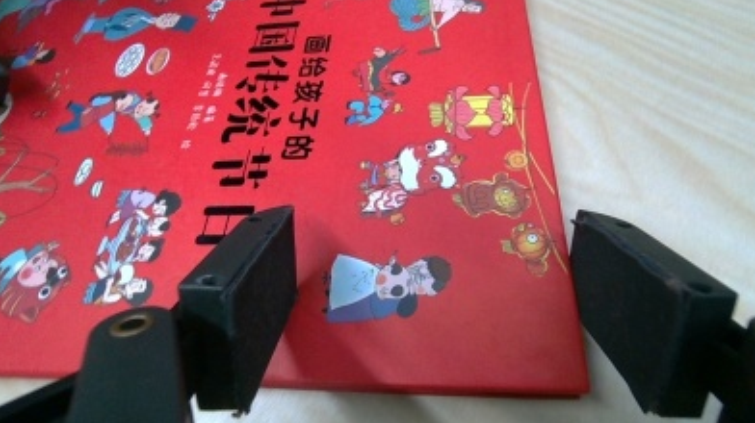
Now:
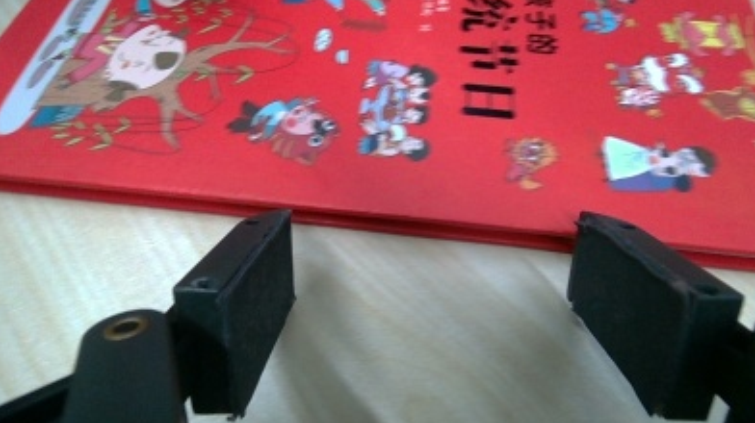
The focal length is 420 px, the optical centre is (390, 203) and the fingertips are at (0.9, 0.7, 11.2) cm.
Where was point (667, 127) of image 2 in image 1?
[406, 236]
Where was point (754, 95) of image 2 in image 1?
[511, 182]
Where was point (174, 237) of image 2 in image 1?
out of view
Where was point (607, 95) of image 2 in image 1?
[352, 201]
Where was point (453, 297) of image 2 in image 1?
out of view
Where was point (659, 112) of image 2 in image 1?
[402, 217]
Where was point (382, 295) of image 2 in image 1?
out of view
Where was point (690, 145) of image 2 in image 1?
[427, 255]
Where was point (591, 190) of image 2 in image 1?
[306, 325]
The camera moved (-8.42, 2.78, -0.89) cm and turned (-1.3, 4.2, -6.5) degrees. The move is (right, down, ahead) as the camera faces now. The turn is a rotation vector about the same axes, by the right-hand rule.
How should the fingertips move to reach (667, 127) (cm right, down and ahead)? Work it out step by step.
Same point in image 1: (406, 236)
Lens distortion: small
With the camera's turn undone = (406, 236) rotated by (1.3, -4.2, 6.5) degrees = (372, 226)
Parallax in x = 372 - 667 = -295 px
Pixels from centre = 372 - 390 = -18 px
Depth = (focal length × move right - pixels from centre × move ahead) / parallax = (420 × (-8.42) - (-18) × (-0.89)) / (-295) = (-3536.4 - 16.02) / (-295) = -3552.42 / (-295) = 12.0 cm
Right of the camera = (x - centre x) × depth / focal length = (667 - 390) × 12.0 / 420 = 7.9 cm
Down from the camera = (y - centre y) × depth / focal length = (127 - 203) × 12.0 / 420 = -2.2 cm
Offset = (right, down, depth) - fingertips = (7.9, -2.2, 12.0) - (0.9, 0.7, 11.2) = (7.0, -2.9, 0.8) cm
Would the fingertips close on that exact spot? no
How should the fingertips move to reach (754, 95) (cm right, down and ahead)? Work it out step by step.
Same point in image 1: (511, 182)
Lens distortion: small
With the camera's turn undone = (511, 182) rotated by (1.3, -4.2, 6.5) degrees = (481, 185)
Parallax in x = 481 - 754 = -273 px
Pixels from centre = 481 - 390 = 91 px
Depth = (focal length × move right - pixels from centre × move ahead) / parallax = (420 × (-8.42) - 91 × (-0.89)) / (-273) = (-3536.4 - (-80.99)) / (-273) = -3455.41 / (-273) = 12.7 cm
Right of the camera = (x - centre x) × depth / focal length = (754 - 390) × 12.7 / 420 = 11.0 cm
Down from the camera = (y - centre y) × depth / focal length = (95 - 203) × 12.7 / 420 = -3.3 cm
Offset = (right, down, depth) - fingertips = (11.0, -3.3, 12.7) - (0.9, 0.7, 11.2) = (10.1, -4.0, 1.5) cm
Would the fingertips close on that exact spot? no
